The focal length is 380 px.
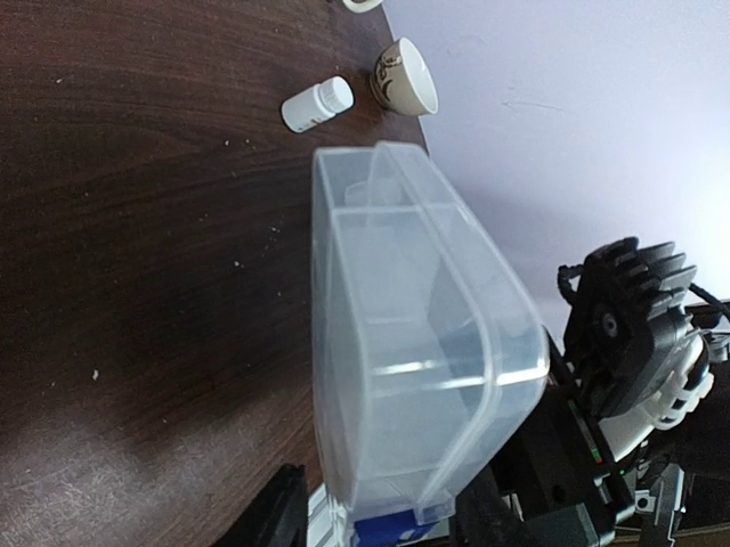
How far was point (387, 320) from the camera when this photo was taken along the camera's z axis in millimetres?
47

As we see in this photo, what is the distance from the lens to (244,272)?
0.25 m

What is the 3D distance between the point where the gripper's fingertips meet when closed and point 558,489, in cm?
7.8

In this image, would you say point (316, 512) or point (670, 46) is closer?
point (316, 512)

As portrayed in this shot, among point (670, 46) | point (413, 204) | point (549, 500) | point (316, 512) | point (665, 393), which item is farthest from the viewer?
point (670, 46)

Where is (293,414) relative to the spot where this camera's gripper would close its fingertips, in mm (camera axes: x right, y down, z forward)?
(-62, 44, 179)

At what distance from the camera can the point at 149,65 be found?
19.5 centimetres

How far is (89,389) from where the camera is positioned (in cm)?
14.9

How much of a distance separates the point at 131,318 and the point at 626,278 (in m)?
0.22

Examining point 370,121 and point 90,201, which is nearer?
point 90,201

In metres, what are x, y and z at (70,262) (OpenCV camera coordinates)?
(-0.152, -0.011, 0.150)

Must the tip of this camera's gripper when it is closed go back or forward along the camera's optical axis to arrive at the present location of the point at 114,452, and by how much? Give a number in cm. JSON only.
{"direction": "forward", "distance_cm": 5.9}

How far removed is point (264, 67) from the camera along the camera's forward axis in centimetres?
29.7

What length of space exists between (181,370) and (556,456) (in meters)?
0.20

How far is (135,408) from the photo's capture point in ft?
0.55

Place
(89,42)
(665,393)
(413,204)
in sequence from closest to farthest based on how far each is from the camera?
(413,204)
(665,393)
(89,42)

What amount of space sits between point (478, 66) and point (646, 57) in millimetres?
313

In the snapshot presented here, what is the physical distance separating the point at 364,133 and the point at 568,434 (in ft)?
1.32

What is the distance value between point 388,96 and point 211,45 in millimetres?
272

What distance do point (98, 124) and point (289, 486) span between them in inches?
8.37

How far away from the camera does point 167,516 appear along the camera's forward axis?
16.6cm

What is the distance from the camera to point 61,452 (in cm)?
12.7

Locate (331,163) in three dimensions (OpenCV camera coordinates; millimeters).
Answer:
(-8, -23, 70)

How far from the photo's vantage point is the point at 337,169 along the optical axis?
0.07 meters

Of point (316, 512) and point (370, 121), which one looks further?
point (370, 121)

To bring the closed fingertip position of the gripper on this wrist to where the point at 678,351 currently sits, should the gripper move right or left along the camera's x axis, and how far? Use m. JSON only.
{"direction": "right", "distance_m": 0.081}

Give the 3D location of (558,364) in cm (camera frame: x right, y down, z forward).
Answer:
(8.1, 3.5, 15.5)
